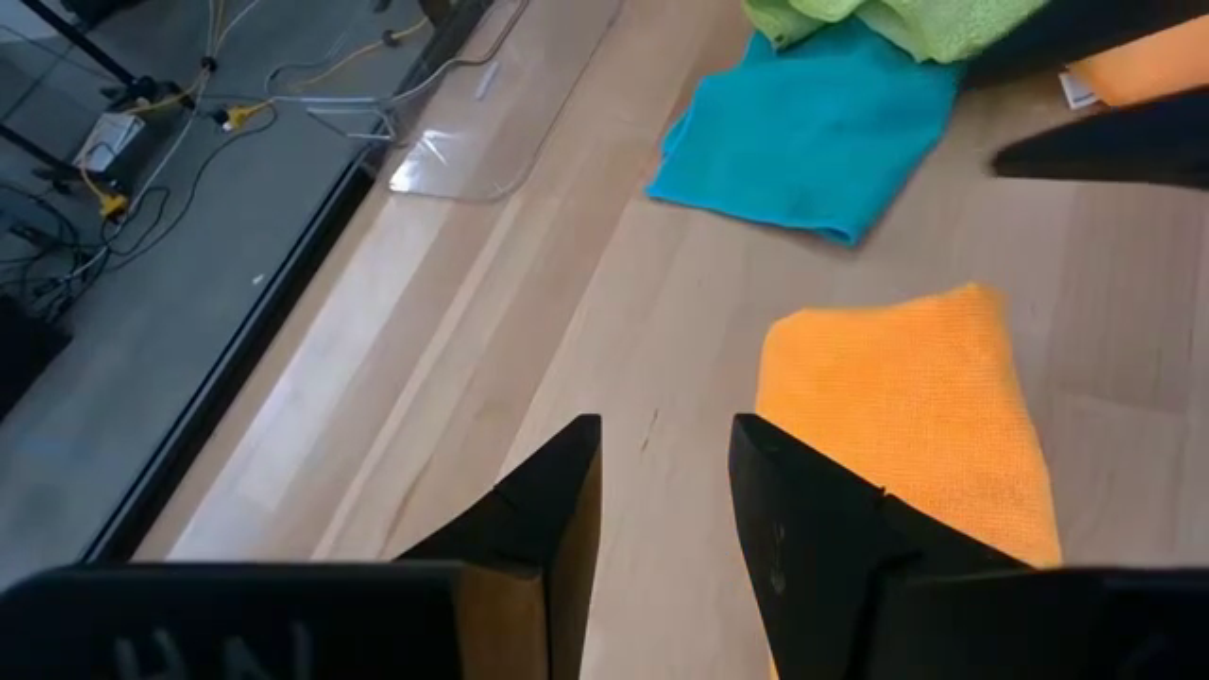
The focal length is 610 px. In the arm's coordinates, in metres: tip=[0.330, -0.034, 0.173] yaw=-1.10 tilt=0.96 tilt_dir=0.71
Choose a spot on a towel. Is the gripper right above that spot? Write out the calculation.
Towel: pixel (917, 408)
Going straight down, the gripper lands at: (774, 618)
Error right in the picture ≈ 0.072 m
Error up in the picture ≈ 0.072 m
Picture right, in the arm's axes = (cos(yaw), sin(yaw)) = (cos(-1.10), sin(-1.10)) = (0.454, -0.891)
Picture up, in the arm's axes = (-sin(yaw), cos(yaw)) = (0.891, 0.454)
Move = error right * picture right + error up * picture up = 0.072 * (0.454, -0.891) + 0.072 * (0.891, 0.454) = (0.097, -0.031) m
Goal = tip + move = (0.330, -0.034) + (0.097, -0.031) = (0.427, -0.065) m
Length of the move = sqrt(0.097^2 + (-0.031)^2) = 0.102 m
Lined up (within 0.02 m)? 0.102 >= 0.02, so no
